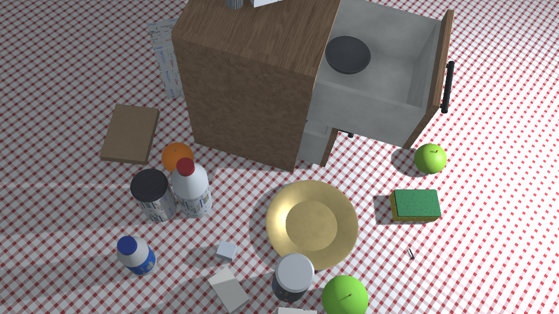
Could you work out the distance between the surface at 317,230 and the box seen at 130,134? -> Approximately 0.448 m.
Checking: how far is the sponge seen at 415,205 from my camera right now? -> It's 0.881 m away.
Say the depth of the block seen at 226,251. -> 0.816 m or so.
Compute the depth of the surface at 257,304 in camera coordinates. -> Close to 0.805 m.
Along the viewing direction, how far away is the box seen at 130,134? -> About 0.923 m from the camera.
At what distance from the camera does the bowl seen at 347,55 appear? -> That's 0.851 m.
